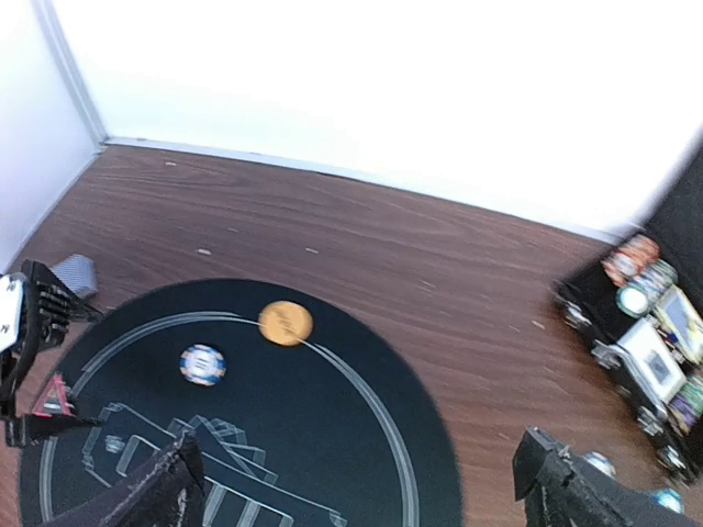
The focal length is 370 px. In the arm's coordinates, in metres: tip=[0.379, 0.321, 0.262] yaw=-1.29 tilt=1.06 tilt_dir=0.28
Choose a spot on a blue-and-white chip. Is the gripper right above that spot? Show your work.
Blue-and-white chip: at (203, 367)
Where the gripper would land: (362, 490)
Error right in the image ~ -0.160 m
Error up in the image ~ 0.114 m
Image right, in the arm's axes = (cos(yaw), sin(yaw)) = (cos(-1.29), sin(-1.29)) = (0.277, -0.961)
Image up, in the arm's axes = (-sin(yaw), cos(yaw)) = (0.961, 0.277)
Move = error right * image right + error up * image up = -0.160 * (0.277, -0.961) + 0.114 * (0.961, 0.277) = (0.065, 0.185) m
Target = tip + move = (0.379, 0.321) + (0.065, 0.185) = (0.444, 0.506) m
Distance to move = sqrt(0.065**2 + 0.185**2) = 0.196 m
Lined up (within 0.02 m)? 0.196 >= 0.02, so no
